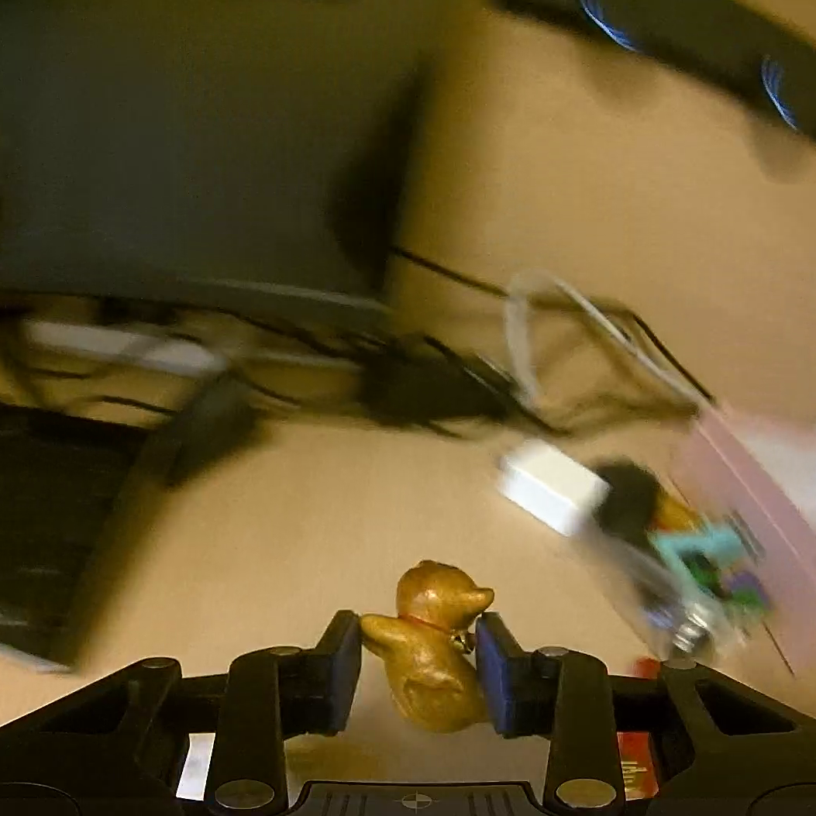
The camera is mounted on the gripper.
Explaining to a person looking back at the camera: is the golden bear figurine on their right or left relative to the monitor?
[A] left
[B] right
A
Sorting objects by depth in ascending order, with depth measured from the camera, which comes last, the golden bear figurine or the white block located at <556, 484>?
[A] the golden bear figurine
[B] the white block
B
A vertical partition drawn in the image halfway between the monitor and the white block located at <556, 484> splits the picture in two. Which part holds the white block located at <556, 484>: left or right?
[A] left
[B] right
B
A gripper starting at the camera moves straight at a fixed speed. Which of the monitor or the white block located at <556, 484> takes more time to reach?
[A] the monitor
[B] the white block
B
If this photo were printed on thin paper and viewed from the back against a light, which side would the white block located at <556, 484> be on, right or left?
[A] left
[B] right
A
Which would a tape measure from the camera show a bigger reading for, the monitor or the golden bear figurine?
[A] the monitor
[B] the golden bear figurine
A
